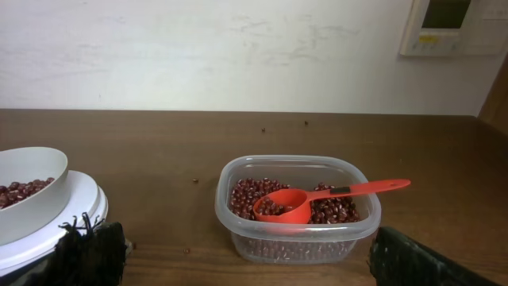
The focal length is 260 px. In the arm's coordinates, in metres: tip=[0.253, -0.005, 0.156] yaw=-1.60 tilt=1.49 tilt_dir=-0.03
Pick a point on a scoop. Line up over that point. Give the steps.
Scoop: pixel (294, 198)
Where the gripper would land: below the picture
Gap right in the picture ~ 0.045 m
Gap up in the picture ~ 0.149 m
Picture right, in the arm's axes = (cos(yaw), sin(yaw)) = (cos(-1.60), sin(-1.60)) = (-0.029, -1.000)
Picture up, in the arm's axes = (-sin(yaw), cos(yaw)) = (1.000, -0.029)
Move = gap right * picture right + gap up * picture up = 0.045 * (-0.029, -1.000) + 0.149 * (1.000, -0.029) = (0.148, -0.049) m
Goal = tip + move = (0.253, -0.005) + (0.148, -0.049) = (0.401, -0.054) m
Length of the move = sqrt(0.148**2 + (-0.049)**2) = 0.156 m
Lined up before the move (within 0.02 m)? 0.156 >= 0.02, so no
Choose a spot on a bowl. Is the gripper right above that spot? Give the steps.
Bowl: pixel (32, 163)
Where the gripper would land: below the picture
Gap right in the picture ~ -0.261 m
Gap up in the picture ~ 0.183 m
Picture right, in the arm's axes = (cos(yaw), sin(yaw)) = (cos(-1.60), sin(-1.60)) = (-0.029, -1.000)
Picture up, in the arm's axes = (-sin(yaw), cos(yaw)) = (1.000, -0.029)
Move = gap right * picture right + gap up * picture up = -0.261 * (-0.029, -1.000) + 0.183 * (1.000, -0.029) = (0.191, 0.256) m
Goal = tip + move = (0.253, -0.005) + (0.191, 0.256) = (0.444, 0.251) m
Length of the move = sqrt(0.191**2 + 0.256**2) = 0.319 m
Lined up (within 0.02 m)? 0.319 >= 0.02, so no
